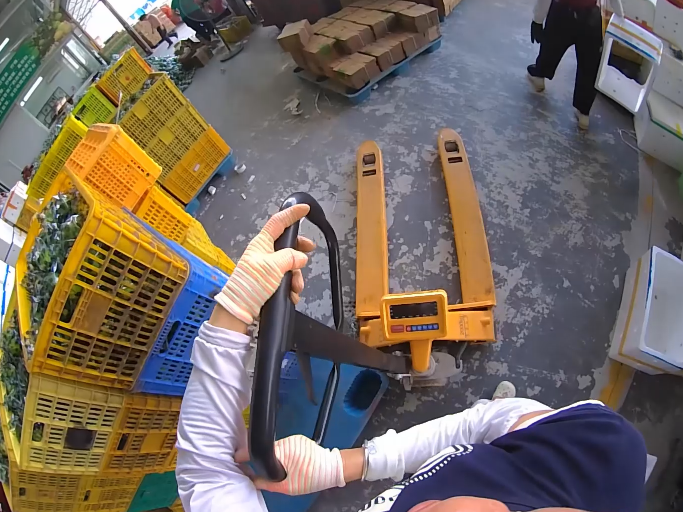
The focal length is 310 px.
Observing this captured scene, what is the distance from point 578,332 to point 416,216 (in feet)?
3.625

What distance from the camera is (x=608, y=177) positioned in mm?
1360

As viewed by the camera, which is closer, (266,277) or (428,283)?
(266,277)

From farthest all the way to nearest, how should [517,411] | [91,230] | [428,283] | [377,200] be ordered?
[377,200], [428,283], [91,230], [517,411]

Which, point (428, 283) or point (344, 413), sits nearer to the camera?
point (344, 413)

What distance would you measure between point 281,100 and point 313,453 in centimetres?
293.4

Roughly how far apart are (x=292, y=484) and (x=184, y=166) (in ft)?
7.525

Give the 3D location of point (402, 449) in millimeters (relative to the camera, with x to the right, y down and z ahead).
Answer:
(81, 257, 344)

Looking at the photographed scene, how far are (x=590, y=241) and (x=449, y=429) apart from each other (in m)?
1.565

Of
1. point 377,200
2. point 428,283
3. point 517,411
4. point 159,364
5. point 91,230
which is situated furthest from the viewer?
point 377,200

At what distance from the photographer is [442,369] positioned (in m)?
1.118

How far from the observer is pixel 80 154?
0.904 metres

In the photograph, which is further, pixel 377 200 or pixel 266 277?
pixel 377 200

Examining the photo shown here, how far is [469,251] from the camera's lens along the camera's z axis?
1.409 meters

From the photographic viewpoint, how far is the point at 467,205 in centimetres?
151.8

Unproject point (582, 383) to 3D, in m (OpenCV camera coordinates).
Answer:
(1.197, 0.646, 1.071)

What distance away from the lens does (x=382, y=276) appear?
60.28 inches

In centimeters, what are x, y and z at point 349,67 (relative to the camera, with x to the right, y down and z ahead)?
(7.1, -146.9, 207.3)

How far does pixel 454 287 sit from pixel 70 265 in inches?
59.99

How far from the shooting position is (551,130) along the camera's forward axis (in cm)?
159.7

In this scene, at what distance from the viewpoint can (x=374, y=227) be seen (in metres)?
1.623

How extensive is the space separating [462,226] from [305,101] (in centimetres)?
182.8

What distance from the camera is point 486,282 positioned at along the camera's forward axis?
1.344 m
